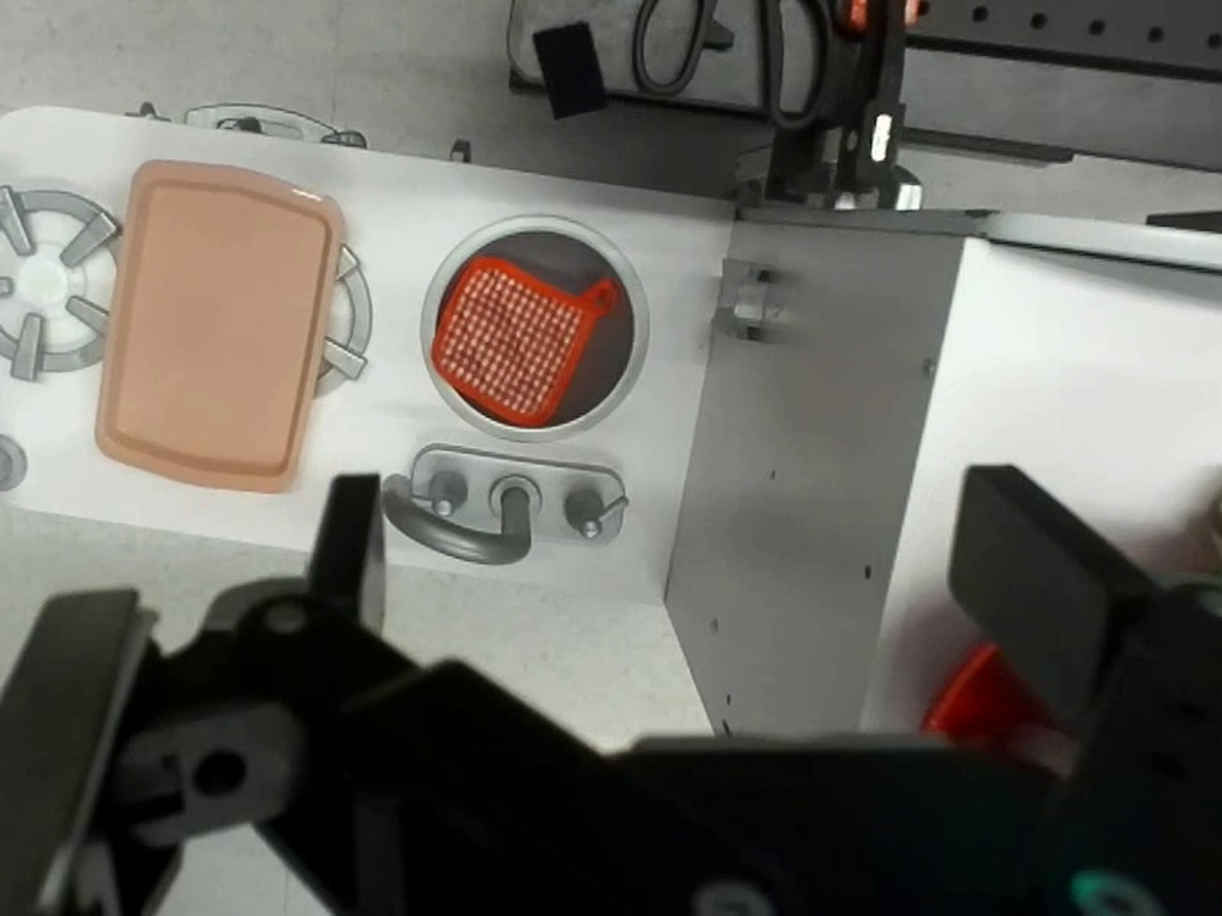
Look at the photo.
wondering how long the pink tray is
0.231 meters

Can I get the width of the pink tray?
0.154 meters

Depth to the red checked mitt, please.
0.795 meters

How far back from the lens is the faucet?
0.734 meters

